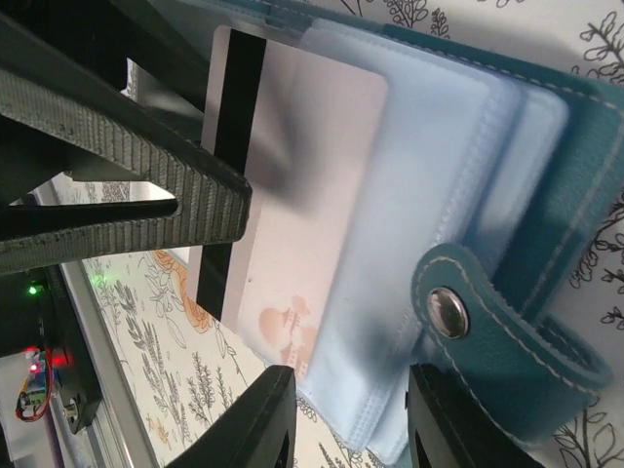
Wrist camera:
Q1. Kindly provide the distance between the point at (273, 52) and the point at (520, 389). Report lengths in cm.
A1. 9.2 cm.

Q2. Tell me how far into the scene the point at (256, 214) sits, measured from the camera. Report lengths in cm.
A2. 12.0 cm.

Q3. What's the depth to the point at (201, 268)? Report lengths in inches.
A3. 5.6 in.

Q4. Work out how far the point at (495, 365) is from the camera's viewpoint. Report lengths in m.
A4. 0.068 m.

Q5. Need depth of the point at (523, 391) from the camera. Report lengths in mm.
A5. 66 mm.

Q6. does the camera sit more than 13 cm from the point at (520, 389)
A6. No.

